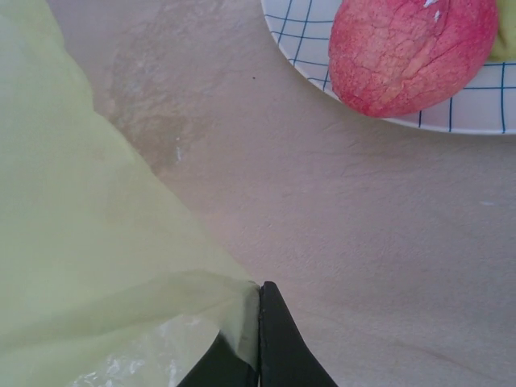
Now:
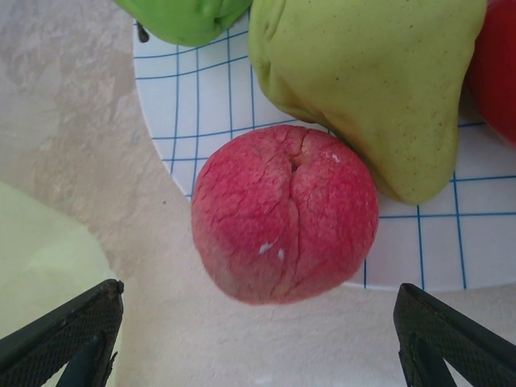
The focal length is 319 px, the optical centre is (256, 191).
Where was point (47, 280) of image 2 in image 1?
[103, 141]
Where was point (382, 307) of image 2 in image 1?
[455, 164]
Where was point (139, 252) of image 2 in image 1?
[215, 118]
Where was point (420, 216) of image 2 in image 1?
[506, 87]
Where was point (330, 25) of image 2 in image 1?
out of view
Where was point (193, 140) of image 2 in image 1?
[301, 24]
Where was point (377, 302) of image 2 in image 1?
[451, 161]
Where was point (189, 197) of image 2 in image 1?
[291, 60]
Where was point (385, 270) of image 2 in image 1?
[469, 125]
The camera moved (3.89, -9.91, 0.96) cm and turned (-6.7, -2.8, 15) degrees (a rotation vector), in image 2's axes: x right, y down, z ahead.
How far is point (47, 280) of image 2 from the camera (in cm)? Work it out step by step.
In image 1: (103, 141)
Lens distortion: small
With the camera's turn undone = (103, 141) rotated by (6.7, 2.8, -15) degrees = (107, 144)
Disparity in y = 144 − 280 = -136 px
Pixels from centre = 144 − 191 = -47 px
Depth = (focal length × move down − pixels from centre × move ahead) / disparity = (319 × (-9.91) − (-47) × 0.96) / (-136) = (-3161.29 − (-45.12)) / (-136) = -3116.17 / (-136) = 22.9 cm
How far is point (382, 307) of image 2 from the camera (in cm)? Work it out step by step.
In image 1: (455, 164)
Lens distortion: small
With the camera's turn undone = (455, 164) rotated by (6.7, 2.8, -15) degrees = (463, 69)
Disparity in y = 69 − 307 = -238 px
Pixels from centre = 69 − 191 = -122 px
Depth = (focal length × move down − pixels from centre × move ahead) / disparity = (319 × (-9.91) − (-122) × 0.96) / (-238) = (-3161.29 − (-117.12)) / (-238) = -3044.17 / (-238) = 12.8 cm
